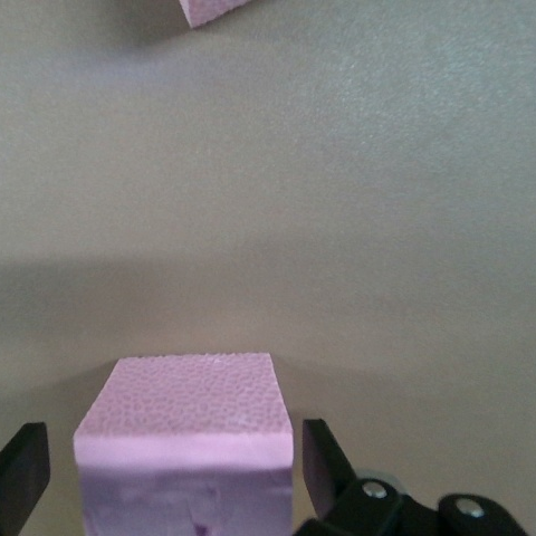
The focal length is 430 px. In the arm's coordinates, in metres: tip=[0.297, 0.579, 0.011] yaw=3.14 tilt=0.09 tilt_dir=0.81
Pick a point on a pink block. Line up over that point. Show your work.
Pink block: at (184, 436)
Going straight down, the gripper lands at: (177, 427)
Offset right in the picture ≈ 0.007 m
Offset up in the picture ≈ 0.023 m (measured in the arm's xy plane; from this camera angle, the point appears below the landing spot)
Picture right, in the arm's axes = (cos(yaw), sin(yaw)) = (cos(3.14), sin(3.14)) = (-1.000, 0.002)
Picture up, in the arm's axes = (-sin(yaw), cos(yaw)) = (-0.002, -1.000)
Move = offset right * picture right + offset up * picture up = 0.007 * (-1.000, 0.002) + 0.023 * (-0.002, -1.000) = (-0.007, -0.023) m
New position = tip + move = (0.297, 0.579) + (-0.007, -0.023) = (0.290, 0.556) m
Distance to move = sqrt((-0.007)^2 + (-0.023)^2) = 0.024 m
Lined up to begin with (within 0.02 m)? 0.024 >= 0.02, so no
